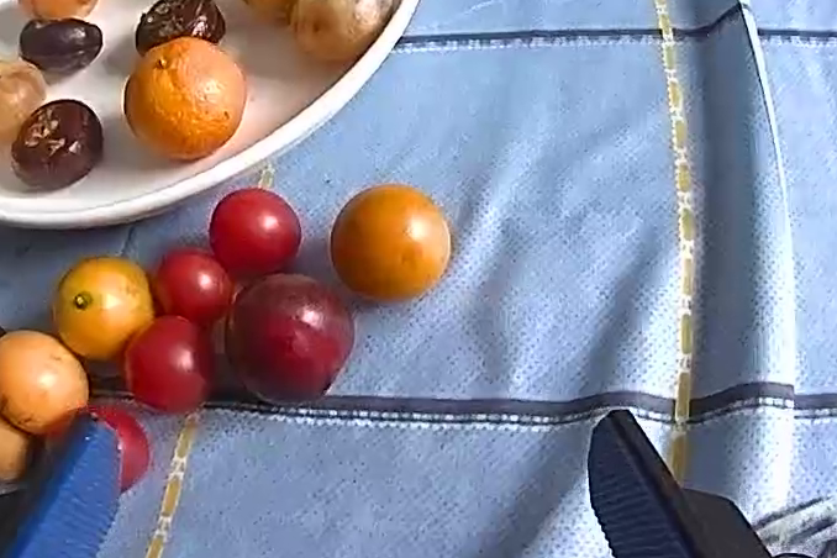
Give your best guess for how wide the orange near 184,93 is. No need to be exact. 5cm
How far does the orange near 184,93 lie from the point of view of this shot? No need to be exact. 27cm
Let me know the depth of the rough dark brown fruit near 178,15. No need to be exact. 32cm
